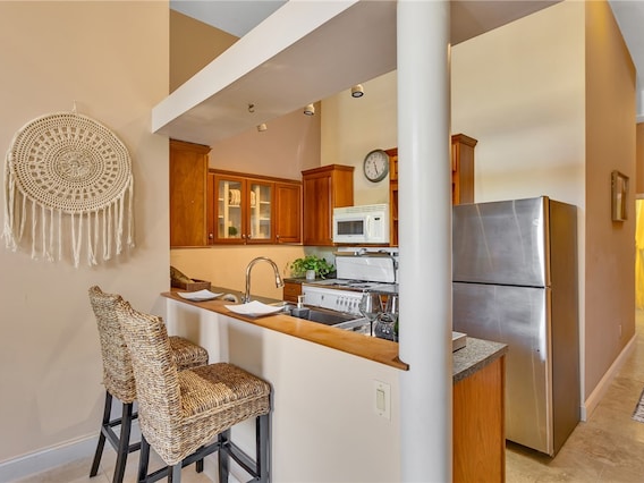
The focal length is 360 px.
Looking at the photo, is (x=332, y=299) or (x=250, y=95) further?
(x=332, y=299)

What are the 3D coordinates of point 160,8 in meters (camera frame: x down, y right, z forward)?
(-1.65, -1.14, 2.60)

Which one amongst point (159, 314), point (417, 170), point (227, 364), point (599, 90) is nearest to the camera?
point (417, 170)

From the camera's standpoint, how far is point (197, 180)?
134 inches

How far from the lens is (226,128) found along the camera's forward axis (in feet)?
8.78

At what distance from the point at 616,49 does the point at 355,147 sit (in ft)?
9.60

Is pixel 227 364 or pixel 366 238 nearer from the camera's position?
pixel 227 364

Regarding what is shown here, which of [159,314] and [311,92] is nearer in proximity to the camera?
[311,92]

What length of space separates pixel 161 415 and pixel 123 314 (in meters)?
0.42

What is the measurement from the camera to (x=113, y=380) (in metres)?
1.95

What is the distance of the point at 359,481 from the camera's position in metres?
1.32

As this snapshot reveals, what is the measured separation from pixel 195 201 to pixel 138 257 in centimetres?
101

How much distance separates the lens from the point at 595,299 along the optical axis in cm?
308

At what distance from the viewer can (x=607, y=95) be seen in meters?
3.40

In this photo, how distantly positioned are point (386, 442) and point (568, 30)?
133 inches

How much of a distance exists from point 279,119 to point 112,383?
3678 millimetres

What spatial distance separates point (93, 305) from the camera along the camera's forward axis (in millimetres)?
1924

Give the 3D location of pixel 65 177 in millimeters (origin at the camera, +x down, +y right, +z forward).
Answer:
(-384, -1538, 2218)

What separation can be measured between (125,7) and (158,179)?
1.13m

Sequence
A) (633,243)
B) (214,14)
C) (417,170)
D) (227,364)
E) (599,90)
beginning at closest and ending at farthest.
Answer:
(417,170) → (227,364) → (599,90) → (214,14) → (633,243)

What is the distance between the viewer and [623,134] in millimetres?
4003

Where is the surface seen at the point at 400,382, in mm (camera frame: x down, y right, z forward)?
(451, 253, 1152)

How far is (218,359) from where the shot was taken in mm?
2149
